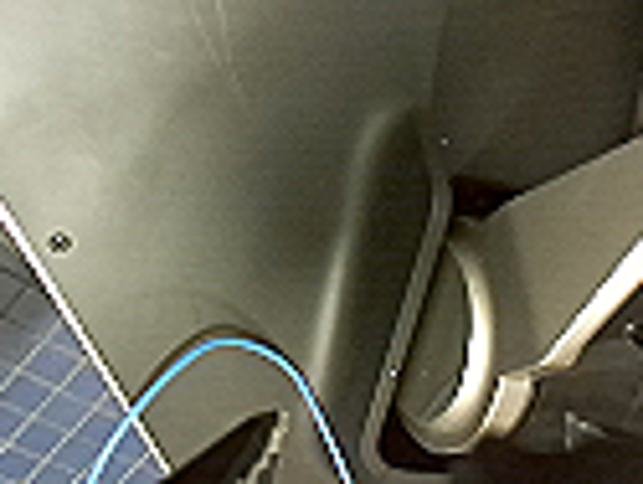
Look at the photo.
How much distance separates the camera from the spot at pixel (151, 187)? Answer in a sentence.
Seen from the camera, the spot at pixel (151, 187) lies at a depth of 23.6 cm.
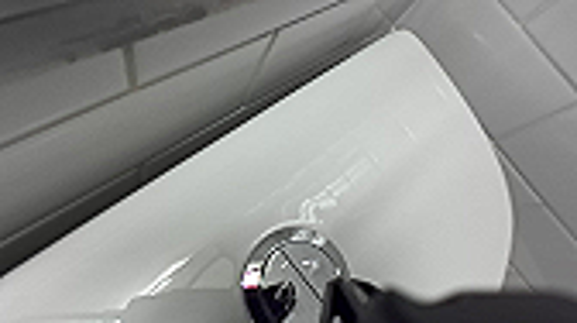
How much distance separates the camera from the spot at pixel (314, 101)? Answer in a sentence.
Seen from the camera, the spot at pixel (314, 101) lies at a depth of 23.6 cm.
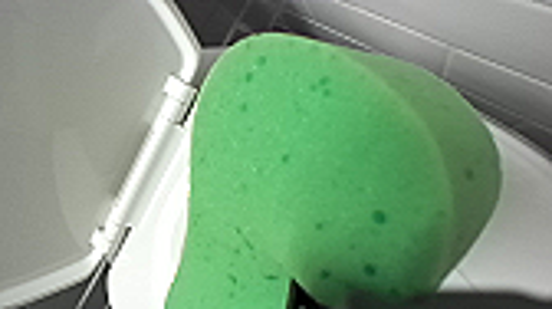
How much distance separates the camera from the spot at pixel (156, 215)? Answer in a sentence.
Seen from the camera, the spot at pixel (156, 215) lies at a depth of 30.3 cm.
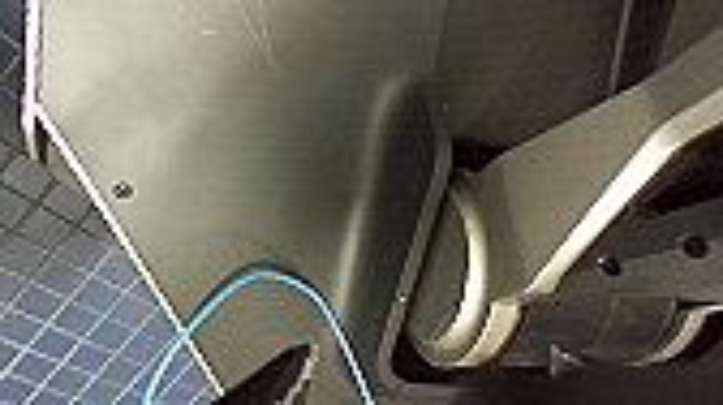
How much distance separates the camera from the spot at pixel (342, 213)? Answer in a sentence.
Seen from the camera, the spot at pixel (342, 213) lies at a depth of 26.8 cm.
